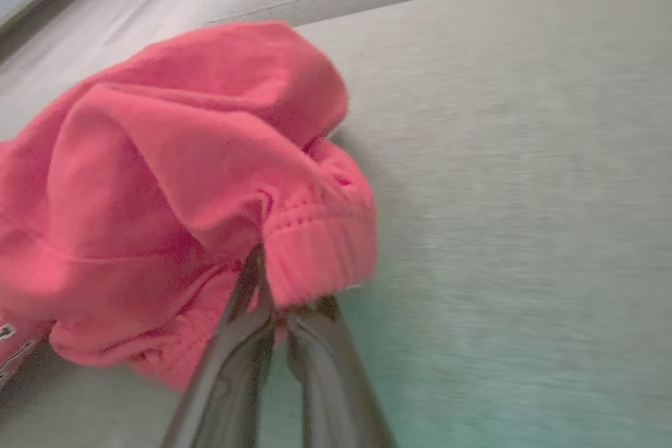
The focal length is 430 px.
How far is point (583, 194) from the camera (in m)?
0.16
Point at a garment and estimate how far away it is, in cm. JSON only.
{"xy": [173, 167], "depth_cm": 12.1}
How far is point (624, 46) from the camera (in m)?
0.20
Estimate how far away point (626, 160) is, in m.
0.16
